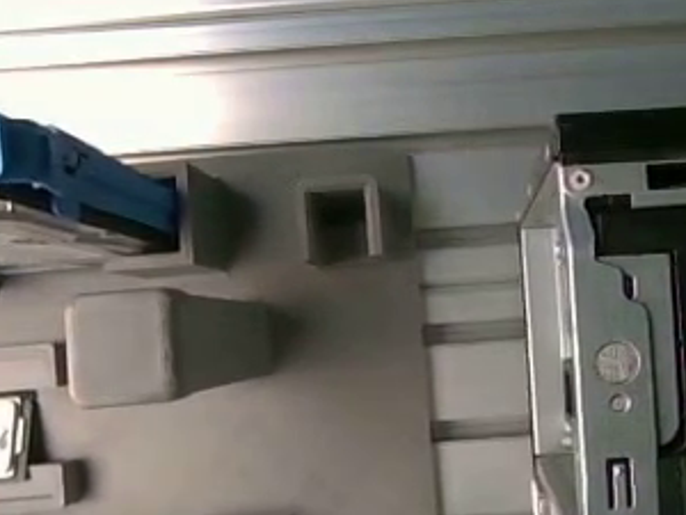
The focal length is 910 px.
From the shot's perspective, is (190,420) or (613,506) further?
(190,420)

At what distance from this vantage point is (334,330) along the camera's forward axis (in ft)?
1.224

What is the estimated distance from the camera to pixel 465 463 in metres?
0.367

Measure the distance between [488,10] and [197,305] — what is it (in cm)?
19.1

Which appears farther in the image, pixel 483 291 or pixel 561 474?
pixel 483 291

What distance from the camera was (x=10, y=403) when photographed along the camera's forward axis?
0.383m

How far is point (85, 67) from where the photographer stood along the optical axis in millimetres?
402

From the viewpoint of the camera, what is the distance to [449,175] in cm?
37.6

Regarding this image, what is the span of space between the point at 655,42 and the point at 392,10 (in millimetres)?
112

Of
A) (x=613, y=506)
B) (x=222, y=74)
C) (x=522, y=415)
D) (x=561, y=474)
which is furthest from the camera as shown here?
(x=222, y=74)

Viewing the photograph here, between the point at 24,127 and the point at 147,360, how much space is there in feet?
0.210

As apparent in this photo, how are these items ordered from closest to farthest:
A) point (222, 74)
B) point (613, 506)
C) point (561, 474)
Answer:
1. point (613, 506)
2. point (561, 474)
3. point (222, 74)

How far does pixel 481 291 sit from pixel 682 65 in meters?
0.128

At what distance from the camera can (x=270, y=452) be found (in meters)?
0.374

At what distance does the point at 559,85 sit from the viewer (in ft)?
1.221

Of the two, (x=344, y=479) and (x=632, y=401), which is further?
(x=344, y=479)

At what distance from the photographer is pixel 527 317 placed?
1.183ft

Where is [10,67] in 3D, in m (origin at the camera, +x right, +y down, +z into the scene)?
(-0.138, -0.080, 0.407)

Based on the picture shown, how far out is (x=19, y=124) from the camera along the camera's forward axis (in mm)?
232

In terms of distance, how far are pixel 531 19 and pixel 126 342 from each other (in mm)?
226

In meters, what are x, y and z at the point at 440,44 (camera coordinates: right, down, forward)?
(0.042, -0.089, 0.381)

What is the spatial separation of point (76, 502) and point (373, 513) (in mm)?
120

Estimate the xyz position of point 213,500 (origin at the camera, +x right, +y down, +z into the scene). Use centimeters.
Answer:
(-5.1, 9.8, 37.6)
